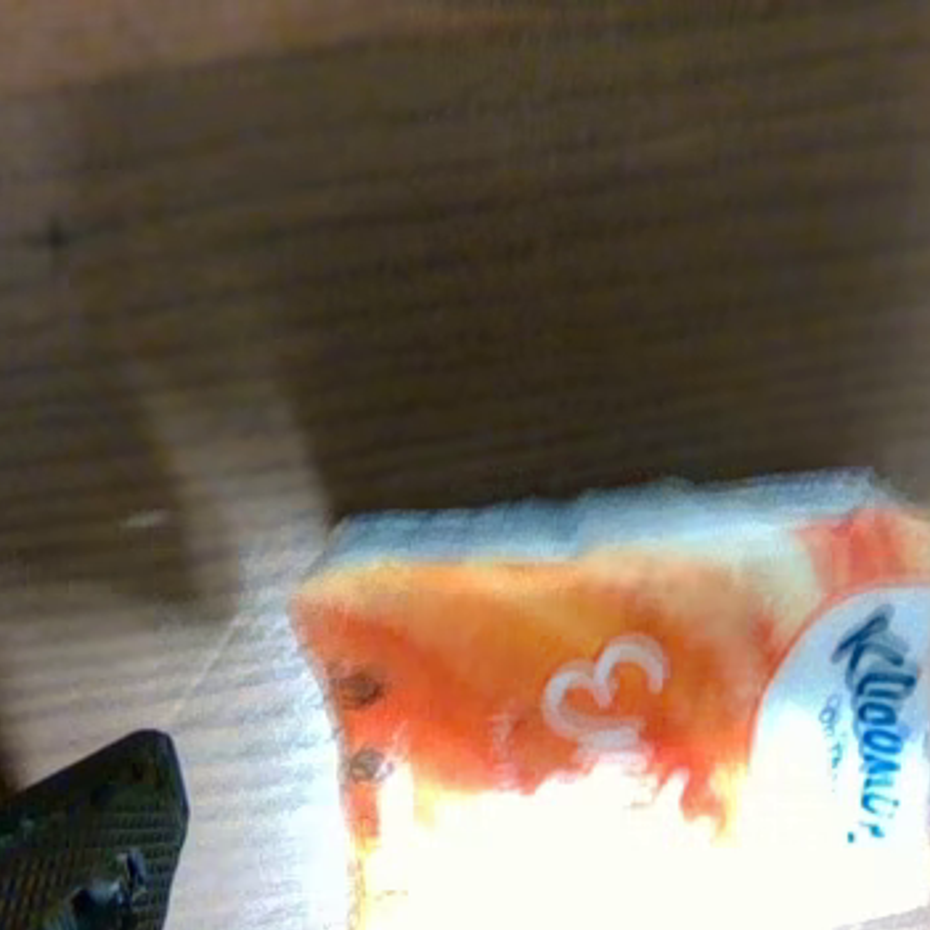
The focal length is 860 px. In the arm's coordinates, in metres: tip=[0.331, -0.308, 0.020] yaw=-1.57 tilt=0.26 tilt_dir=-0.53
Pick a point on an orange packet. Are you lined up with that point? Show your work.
Orange packet: pixel (621, 663)
Where the gripper would land: (576, 781)
Error right in the picture: about 0.004 m
Error up in the picture: about 0.016 m
Picture right, in the arm's axes = (cos(yaw), sin(yaw)) = (cos(-1.57), sin(-1.57)) = (0.001, -1.000)
Picture up, in the arm's axes = (-sin(yaw), cos(yaw)) = (1.000, 0.001)
Move = error right * picture right + error up * picture up = 0.004 * (0.001, -1.000) + 0.016 * (1.000, 0.001) = (0.016, -0.004) m
Target = tip + move = (0.331, -0.308) + (0.016, -0.004) = (0.347, -0.312) m
Length of the move = sqrt(0.016^2 + (-0.004)^2) = 0.016 m
Lined up (within 0.02 m)? 0.016 < 0.02, so yes
